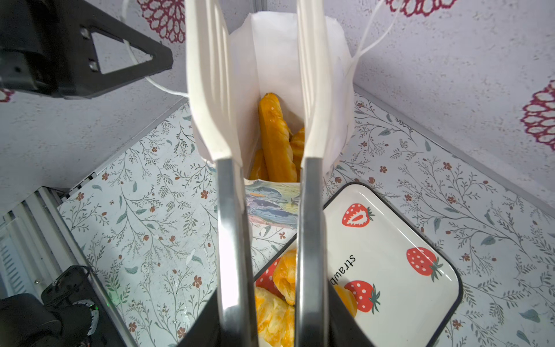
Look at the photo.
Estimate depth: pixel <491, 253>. 37.7 cm.
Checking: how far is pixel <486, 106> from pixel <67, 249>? 91.1 cm.
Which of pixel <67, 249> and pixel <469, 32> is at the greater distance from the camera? Pixel <67, 249>.
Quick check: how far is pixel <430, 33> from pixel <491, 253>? 41.9 cm.
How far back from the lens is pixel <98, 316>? 35.1 cm.
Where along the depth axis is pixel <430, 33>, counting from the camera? 37.5 cm.
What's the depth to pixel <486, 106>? 39.2 cm.
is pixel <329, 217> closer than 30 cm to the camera No.
